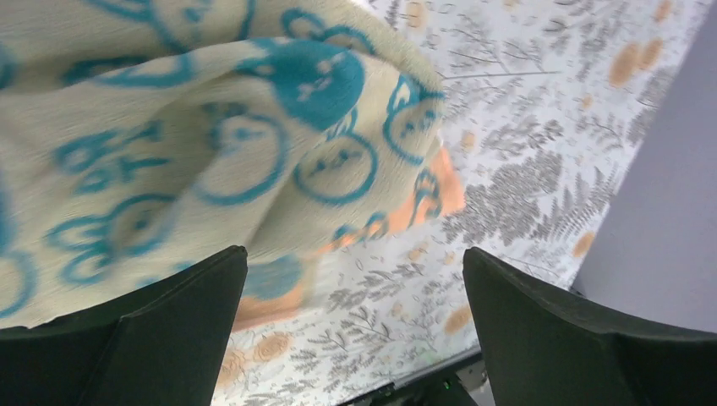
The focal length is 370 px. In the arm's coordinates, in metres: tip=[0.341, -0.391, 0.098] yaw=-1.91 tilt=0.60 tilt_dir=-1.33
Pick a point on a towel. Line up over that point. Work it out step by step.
Towel: pixel (220, 123)
Where the gripper would land: (281, 170)
Error right in the picture: about -0.028 m
Error up in the picture: about 0.032 m
Picture right, in the arm's axes = (cos(yaw), sin(yaw)) = (cos(-1.91), sin(-1.91)) = (-0.333, -0.943)
Picture up, in the arm's axes = (-sin(yaw), cos(yaw)) = (0.943, -0.333)
Move = error right * picture right + error up * picture up = -0.028 * (-0.333, -0.943) + 0.032 * (0.943, -0.333) = (0.040, 0.016) m
New position = tip + move = (0.341, -0.391) + (0.040, 0.016) = (0.381, -0.375) m
Length of the move = sqrt(0.040^2 + 0.016^2) = 0.043 m
Lined up to begin with (within 0.02 m)? 0.043 >= 0.02, so no
